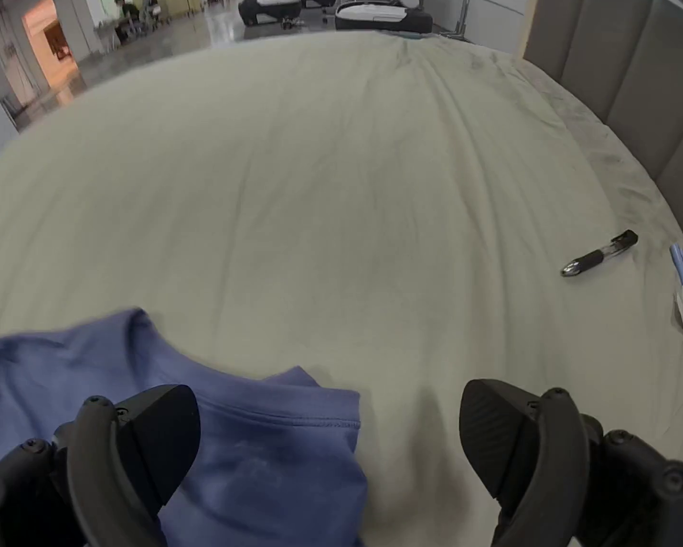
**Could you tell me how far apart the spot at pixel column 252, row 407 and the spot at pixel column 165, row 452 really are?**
5.1 cm

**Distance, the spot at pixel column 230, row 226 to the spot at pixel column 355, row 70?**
29.4 cm

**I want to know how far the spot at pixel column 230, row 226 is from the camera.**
16.0 cm

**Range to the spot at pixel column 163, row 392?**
7.0 cm

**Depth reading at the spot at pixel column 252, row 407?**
11.0 cm

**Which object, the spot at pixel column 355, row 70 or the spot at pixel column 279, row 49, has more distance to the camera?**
the spot at pixel column 279, row 49

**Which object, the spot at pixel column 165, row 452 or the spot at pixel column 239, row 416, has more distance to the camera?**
the spot at pixel column 239, row 416

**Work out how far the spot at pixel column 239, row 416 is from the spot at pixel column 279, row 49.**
52.6 cm

